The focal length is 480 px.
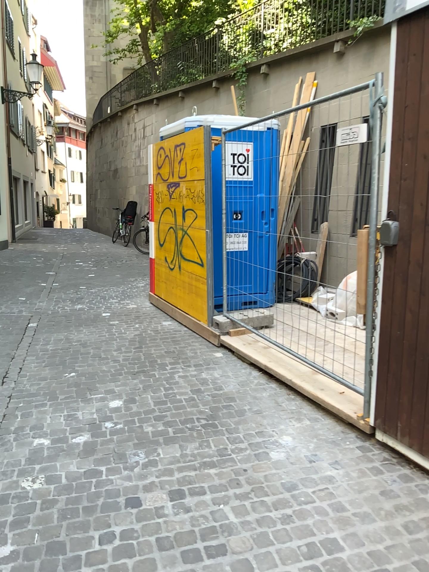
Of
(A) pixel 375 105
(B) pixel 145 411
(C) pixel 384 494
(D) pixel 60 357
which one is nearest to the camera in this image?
(C) pixel 384 494

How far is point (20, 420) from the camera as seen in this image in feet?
10.4

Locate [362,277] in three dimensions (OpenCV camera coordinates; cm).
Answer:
(85, -4, 277)

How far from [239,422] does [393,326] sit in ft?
3.92

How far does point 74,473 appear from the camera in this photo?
8.39 feet

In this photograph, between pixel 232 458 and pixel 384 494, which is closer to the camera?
pixel 384 494

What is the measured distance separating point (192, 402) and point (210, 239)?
1838 millimetres

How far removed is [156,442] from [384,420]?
134 cm

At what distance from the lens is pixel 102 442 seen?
113 inches

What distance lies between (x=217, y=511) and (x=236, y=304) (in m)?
2.83

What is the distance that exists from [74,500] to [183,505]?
1.78ft

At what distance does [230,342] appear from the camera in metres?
4.45

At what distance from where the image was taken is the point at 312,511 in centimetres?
222

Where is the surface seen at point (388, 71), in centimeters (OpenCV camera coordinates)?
(90, -110, 246)

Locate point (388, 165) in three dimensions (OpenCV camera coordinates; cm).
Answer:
(90, -62, 247)

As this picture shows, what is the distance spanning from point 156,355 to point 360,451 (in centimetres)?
219

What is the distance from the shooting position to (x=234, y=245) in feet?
15.8

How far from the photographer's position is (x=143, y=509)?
2.26m

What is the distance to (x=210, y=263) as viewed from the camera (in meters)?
4.78

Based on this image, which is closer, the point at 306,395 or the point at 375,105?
the point at 375,105

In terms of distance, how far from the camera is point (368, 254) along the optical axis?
8.86 feet

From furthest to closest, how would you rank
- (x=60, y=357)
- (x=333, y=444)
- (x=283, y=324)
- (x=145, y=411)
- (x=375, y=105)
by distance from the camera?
1. (x=283, y=324)
2. (x=60, y=357)
3. (x=145, y=411)
4. (x=333, y=444)
5. (x=375, y=105)

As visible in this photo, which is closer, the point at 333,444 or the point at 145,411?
the point at 333,444
